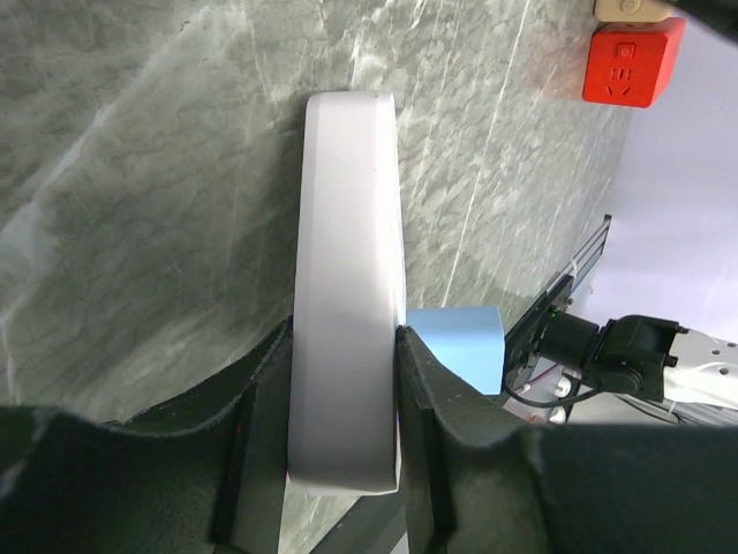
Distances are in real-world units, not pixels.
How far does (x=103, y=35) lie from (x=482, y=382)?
0.609ft

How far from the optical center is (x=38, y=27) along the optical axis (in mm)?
103

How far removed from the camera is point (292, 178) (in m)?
0.178

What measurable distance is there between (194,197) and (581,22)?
1.190 feet

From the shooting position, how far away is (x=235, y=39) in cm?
14.1

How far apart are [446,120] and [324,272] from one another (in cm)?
15.7

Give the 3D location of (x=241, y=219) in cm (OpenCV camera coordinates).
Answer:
(-4.6, -2.2, 16.6)

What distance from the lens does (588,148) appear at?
0.499m

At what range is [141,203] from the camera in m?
0.135

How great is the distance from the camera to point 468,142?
28.1 cm

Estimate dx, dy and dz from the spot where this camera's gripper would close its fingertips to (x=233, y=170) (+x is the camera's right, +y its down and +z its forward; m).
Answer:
(-0.040, -0.056, 0.007)

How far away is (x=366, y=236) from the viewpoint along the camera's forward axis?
0.451ft

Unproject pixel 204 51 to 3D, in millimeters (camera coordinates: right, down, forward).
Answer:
(-49, -69, 134)

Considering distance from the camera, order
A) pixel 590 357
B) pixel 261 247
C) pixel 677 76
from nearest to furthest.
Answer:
pixel 261 247, pixel 590 357, pixel 677 76

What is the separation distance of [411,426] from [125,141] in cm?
10.8

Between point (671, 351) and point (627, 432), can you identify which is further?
point (671, 351)

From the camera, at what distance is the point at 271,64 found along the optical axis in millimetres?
153

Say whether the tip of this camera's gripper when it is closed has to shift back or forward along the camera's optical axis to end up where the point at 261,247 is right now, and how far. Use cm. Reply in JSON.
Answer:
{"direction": "forward", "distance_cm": 2.8}

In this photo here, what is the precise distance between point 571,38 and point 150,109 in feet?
1.148

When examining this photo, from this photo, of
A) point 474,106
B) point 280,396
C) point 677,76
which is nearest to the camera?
point 280,396

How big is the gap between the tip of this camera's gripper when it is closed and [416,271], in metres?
0.140

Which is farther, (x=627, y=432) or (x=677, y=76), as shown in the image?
(x=677, y=76)

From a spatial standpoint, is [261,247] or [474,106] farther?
[474,106]

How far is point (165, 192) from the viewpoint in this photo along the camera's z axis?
0.140 meters

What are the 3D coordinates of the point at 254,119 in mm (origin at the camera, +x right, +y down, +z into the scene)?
(-39, -56, 156)

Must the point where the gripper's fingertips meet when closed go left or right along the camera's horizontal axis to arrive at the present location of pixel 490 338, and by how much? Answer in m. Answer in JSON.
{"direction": "right", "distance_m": 0.060}

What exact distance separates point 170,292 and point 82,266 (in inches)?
1.18
